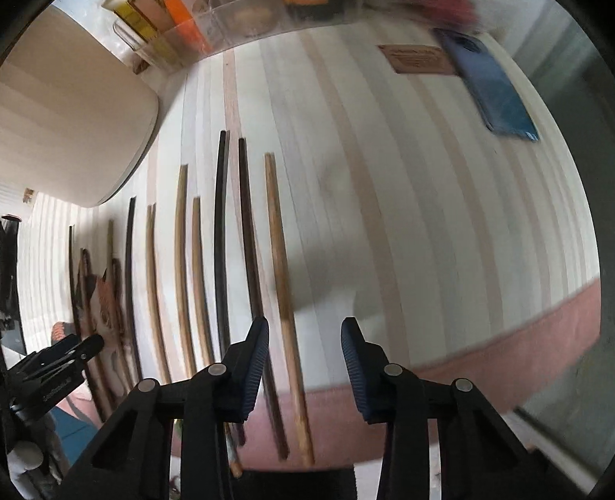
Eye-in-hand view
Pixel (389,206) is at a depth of 0.14 m.
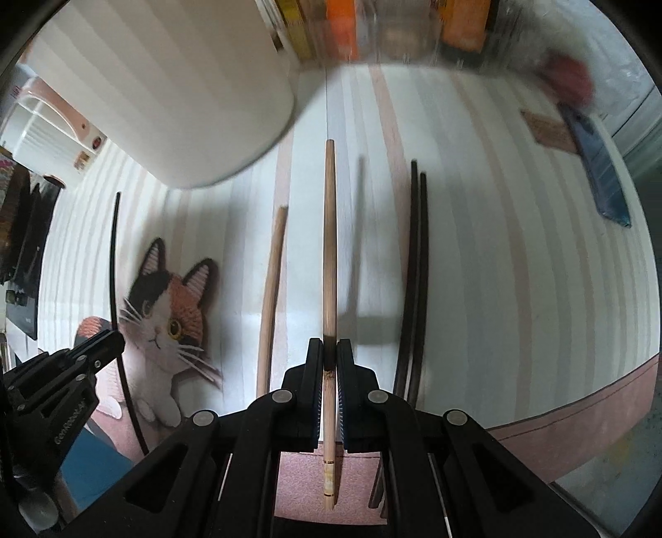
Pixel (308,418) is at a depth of 0.07 m.
